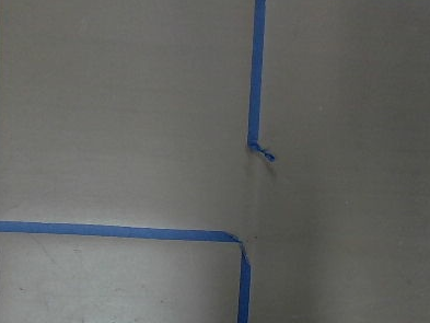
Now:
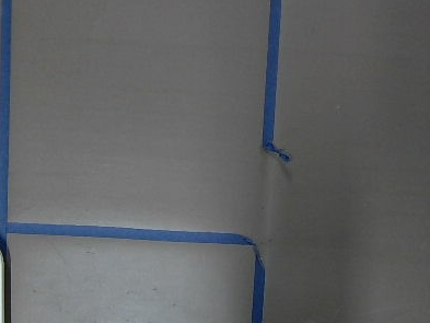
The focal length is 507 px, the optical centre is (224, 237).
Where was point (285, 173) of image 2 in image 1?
[269, 172]
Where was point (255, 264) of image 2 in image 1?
[241, 261]
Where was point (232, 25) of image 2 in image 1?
[218, 27]
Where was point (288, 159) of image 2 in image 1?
[273, 158]
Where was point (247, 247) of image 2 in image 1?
[233, 245]
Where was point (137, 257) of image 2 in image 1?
[124, 255]
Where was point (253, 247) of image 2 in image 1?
[239, 245]
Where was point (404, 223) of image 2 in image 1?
[383, 221]
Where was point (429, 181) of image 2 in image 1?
[406, 180]
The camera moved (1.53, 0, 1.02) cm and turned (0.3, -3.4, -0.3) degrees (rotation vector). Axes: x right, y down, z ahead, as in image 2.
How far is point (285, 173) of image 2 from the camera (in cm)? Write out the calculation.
Same point in image 1: (269, 172)
Lens distortion: small
With the camera's turn undone = (269, 172) rotated by (-0.3, 3.4, 0.3) degrees = (300, 175)
Parallax in x = 300 - 285 = 15 px
Pixels from centre = 300 - 224 = 76 px
Depth = (focal length * move right - pixels from centre * move ahead) / parallax = (507 * 1.53 - 76 * 1.02) / 15 = (775.71 - 77.52) / 15 = 698.19 / 15 = 46.5 cm
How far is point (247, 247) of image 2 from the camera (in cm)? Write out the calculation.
Same point in image 1: (233, 245)
Lens distortion: small
With the camera's turn undone = (233, 245) rotated by (-0.3, 3.4, 0.3) degrees = (263, 248)
Parallax in x = 263 - 247 = 16 px
Pixels from centre = 263 - 224 = 39 px
Depth = (focal length * move right - pixels from centre * move ahead) / parallax = (507 * 1.53 - 39 * 1.02) / 16 = (775.71 - 39.78) / 16 = 735.93 / 16 = 46.0 cm
